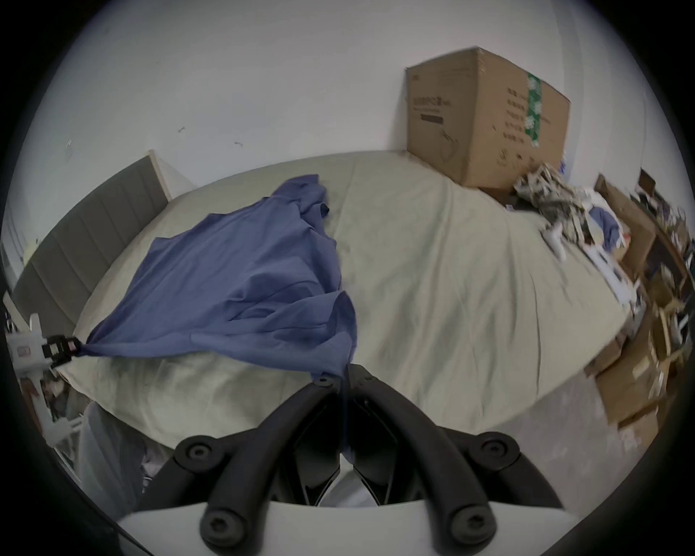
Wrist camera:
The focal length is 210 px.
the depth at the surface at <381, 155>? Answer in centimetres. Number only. 86.9
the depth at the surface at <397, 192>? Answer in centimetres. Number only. 52.6
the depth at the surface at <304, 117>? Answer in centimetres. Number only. 81.5
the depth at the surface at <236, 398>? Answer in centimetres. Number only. 19.0
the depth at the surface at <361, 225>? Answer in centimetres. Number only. 41.0
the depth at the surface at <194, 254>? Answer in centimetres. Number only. 37.3
